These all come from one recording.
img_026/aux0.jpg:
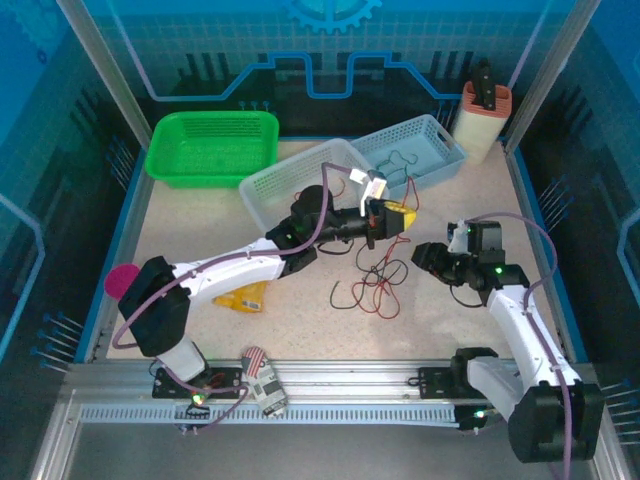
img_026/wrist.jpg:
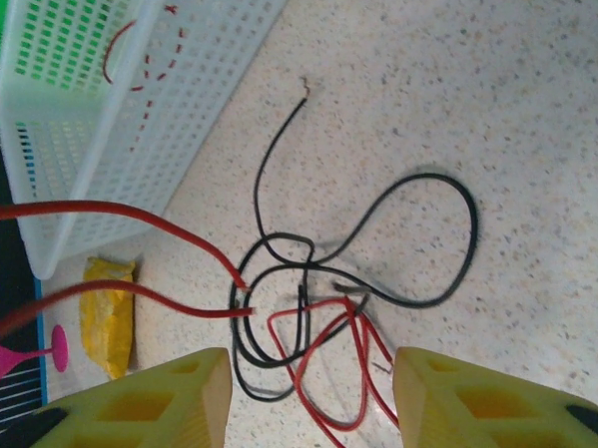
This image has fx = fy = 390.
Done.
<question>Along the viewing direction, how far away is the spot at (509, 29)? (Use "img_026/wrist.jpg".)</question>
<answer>~7.0 inches</answer>
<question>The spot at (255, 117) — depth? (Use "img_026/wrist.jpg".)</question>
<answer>~11.8 inches</answer>
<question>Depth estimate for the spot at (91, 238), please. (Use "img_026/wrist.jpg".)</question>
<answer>~13.1 inches</answer>
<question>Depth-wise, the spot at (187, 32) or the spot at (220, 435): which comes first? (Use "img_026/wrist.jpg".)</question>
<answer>the spot at (220, 435)</answer>
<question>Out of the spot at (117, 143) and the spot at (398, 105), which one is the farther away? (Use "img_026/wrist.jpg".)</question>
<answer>the spot at (117, 143)</answer>
